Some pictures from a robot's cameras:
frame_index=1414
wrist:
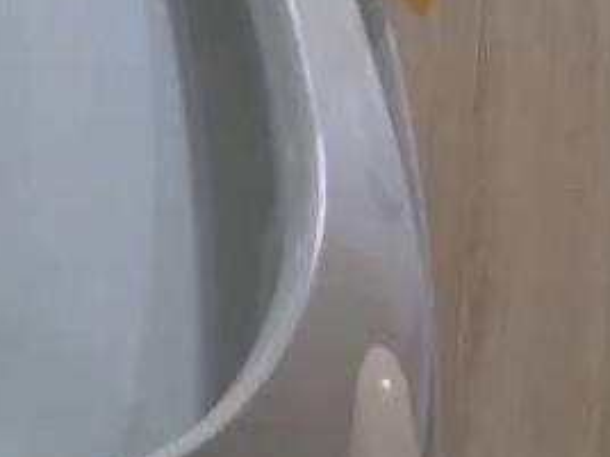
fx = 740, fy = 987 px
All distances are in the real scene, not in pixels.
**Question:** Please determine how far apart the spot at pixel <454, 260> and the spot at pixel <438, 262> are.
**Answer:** 1.6 centimetres

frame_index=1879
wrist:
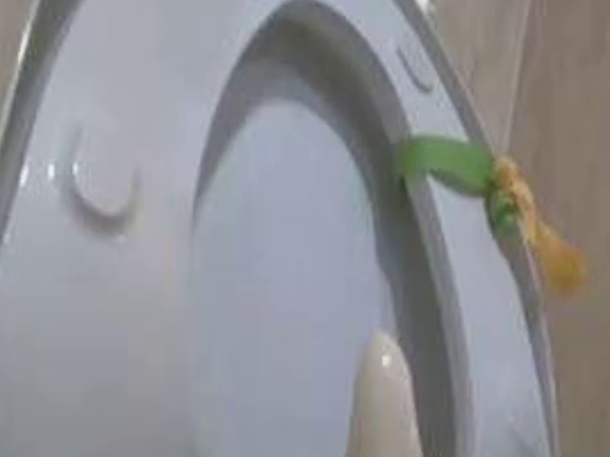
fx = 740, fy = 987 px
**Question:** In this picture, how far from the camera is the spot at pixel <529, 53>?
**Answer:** 111.0 centimetres

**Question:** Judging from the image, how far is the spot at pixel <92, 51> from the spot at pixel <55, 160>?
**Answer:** 5.8 centimetres

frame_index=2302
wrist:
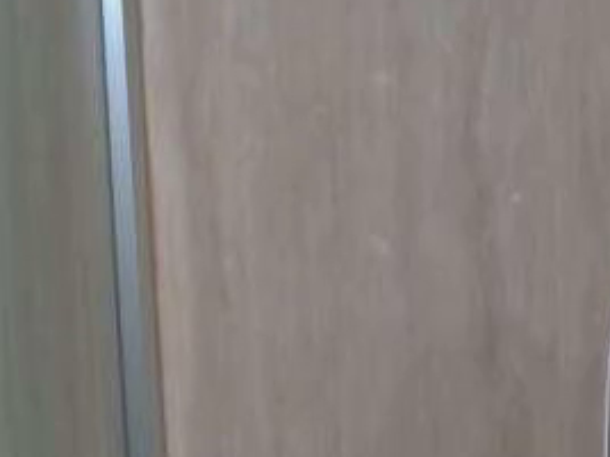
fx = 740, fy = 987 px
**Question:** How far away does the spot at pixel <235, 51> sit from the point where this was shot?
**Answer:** 79.9 centimetres

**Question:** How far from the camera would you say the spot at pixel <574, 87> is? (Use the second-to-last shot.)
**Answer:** 101.9 centimetres

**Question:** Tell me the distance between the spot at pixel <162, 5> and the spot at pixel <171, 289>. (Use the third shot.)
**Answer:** 22.8 centimetres

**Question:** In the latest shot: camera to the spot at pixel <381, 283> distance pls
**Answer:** 73.7 centimetres

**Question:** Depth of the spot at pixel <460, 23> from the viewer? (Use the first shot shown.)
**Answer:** 76.4 centimetres

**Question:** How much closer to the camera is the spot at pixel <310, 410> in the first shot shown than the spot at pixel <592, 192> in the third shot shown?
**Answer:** 45.6 centimetres

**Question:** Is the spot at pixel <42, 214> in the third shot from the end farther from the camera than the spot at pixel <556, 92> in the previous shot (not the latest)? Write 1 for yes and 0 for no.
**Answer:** 0

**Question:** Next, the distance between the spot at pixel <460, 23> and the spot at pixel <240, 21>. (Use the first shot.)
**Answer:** 47.7 centimetres

